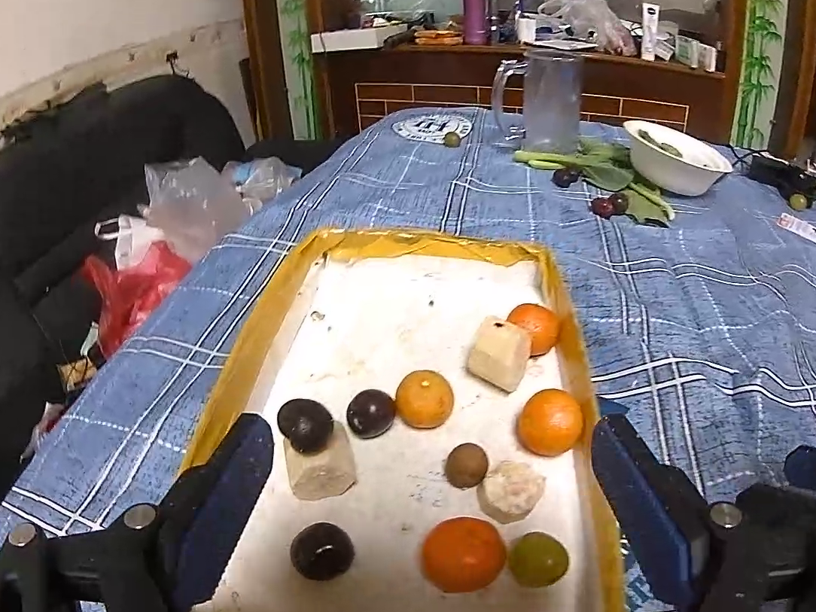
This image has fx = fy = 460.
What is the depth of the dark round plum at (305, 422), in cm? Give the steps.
Physical size ≈ 2.7 cm
Endpoints: (288, 400), (324, 447)
Size in pixels = sqrt((324 - 288)^2 + (447 - 400)^2) = 59 px
Distance from the camera = focal length * physical size / size in pixels = 460 * 2.7 / 59 = 21.1 cm
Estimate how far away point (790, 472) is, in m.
0.147
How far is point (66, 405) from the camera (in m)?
0.634
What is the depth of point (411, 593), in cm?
17.6
